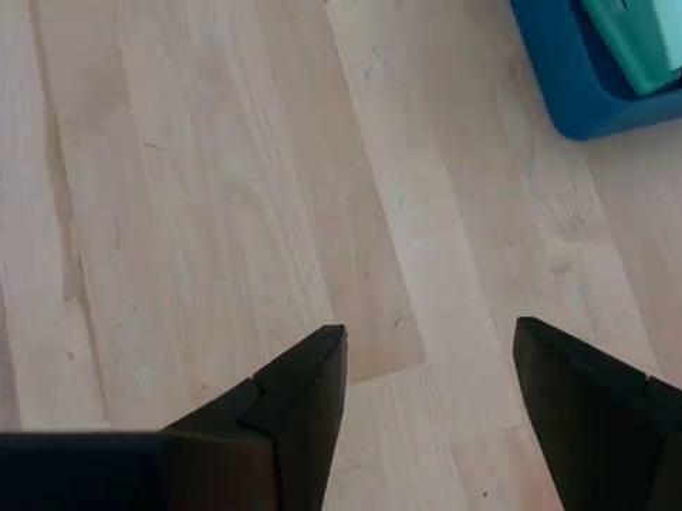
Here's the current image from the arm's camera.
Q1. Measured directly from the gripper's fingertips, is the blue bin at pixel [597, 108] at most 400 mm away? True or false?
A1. true

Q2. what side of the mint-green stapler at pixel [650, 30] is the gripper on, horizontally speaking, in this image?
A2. left

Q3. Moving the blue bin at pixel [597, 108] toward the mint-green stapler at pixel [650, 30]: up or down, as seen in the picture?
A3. up

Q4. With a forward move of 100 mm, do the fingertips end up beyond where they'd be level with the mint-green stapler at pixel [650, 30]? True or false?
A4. false

